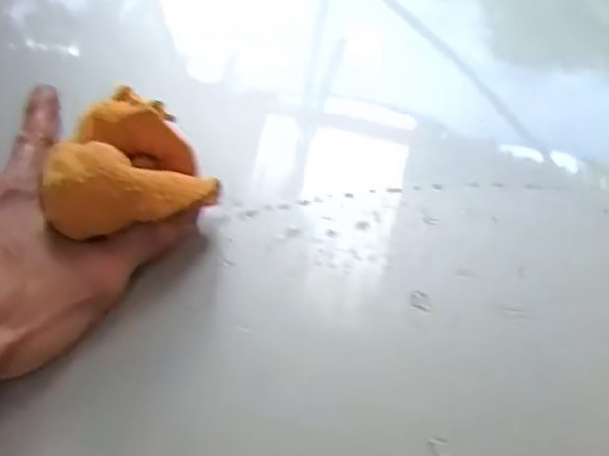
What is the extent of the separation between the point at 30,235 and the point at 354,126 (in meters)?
1.33

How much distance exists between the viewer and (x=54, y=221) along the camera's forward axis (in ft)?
1.11

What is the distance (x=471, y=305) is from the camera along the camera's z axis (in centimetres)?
36.1

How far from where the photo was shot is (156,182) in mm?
338

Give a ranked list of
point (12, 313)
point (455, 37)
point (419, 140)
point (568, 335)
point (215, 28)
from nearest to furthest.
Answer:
point (12, 313), point (568, 335), point (419, 140), point (215, 28), point (455, 37)

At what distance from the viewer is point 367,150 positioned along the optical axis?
63.68 inches

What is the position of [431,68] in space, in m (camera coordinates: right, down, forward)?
(0.269, -0.338, 1.639)

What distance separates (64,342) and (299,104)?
1.38m

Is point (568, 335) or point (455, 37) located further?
point (455, 37)

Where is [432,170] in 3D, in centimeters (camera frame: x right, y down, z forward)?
(26.6, -12.0, 160.4)

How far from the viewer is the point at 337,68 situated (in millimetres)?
1653

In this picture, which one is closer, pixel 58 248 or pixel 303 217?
pixel 58 248

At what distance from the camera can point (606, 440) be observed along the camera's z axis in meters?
0.33

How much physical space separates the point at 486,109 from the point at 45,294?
136.2 cm

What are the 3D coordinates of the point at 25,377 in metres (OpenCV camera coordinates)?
(-0.116, 0.062, 0.322)

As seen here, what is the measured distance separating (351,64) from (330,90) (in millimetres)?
70

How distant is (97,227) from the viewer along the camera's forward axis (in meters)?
0.34

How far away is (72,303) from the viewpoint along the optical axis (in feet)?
1.09

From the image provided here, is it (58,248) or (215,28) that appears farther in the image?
(215,28)

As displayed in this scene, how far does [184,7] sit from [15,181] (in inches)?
63.81

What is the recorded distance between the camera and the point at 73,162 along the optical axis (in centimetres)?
33.5

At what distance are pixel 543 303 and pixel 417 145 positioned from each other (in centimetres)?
126.8

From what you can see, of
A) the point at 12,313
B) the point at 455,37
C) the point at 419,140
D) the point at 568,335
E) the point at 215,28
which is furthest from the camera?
the point at 455,37
